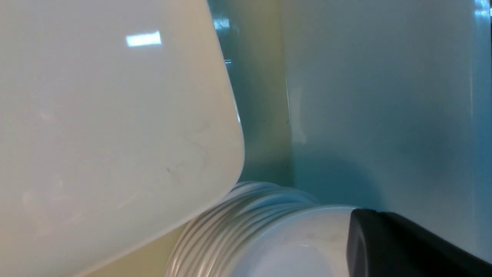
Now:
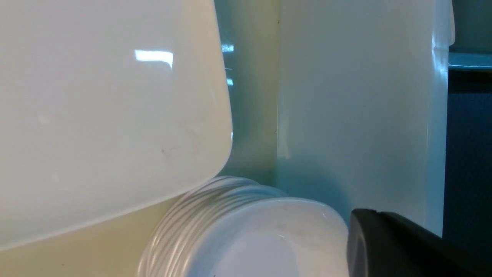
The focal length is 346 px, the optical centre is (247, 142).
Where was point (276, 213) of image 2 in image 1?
[304, 223]
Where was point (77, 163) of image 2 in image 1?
[74, 198]
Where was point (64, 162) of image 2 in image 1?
[60, 199]
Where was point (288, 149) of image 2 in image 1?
[304, 137]
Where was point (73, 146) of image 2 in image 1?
[67, 180]
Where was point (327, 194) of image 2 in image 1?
[354, 185]
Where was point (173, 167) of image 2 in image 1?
[182, 184]
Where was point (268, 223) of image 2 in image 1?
[296, 235]
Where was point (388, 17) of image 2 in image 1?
out of view
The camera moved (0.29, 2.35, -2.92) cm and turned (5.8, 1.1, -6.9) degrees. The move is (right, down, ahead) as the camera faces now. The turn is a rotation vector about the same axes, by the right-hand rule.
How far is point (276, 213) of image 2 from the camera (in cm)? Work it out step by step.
Same point in image 1: (304, 223)
Lens distortion: small
Corrected for the turn = (304, 223) rotated by (-5.8, -1.1, 6.9) degrees = (286, 267)
Disparity in y = 267 - 213 = 54 px
Pixels from centre = 267 - 142 = 125 px
Depth = (focal length * move down - pixels from centre * move ahead) / disparity = (346 * 2.35 - 125 * (-2.92)) / 54 = (813.1 - (-365)) / 54 = 1178.1 / 54 = 21.8 cm
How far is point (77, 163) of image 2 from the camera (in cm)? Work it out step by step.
Same point in image 1: (74, 198)
Lens distortion: small
Corrected for the turn = (74, 198) rotated by (-5.8, -1.1, 6.9) degrees = (54, 213)
Disparity in y = 213 - 163 = 50 px
Pixels from centre = 213 - 142 = 71 px
Depth = (focal length * move down - pixels from centre * move ahead) / disparity = (346 * 2.35 - 71 * (-2.92)) / 50 = (813.1 - (-207.32)) / 50 = 1020.42 / 50 = 20.4 cm
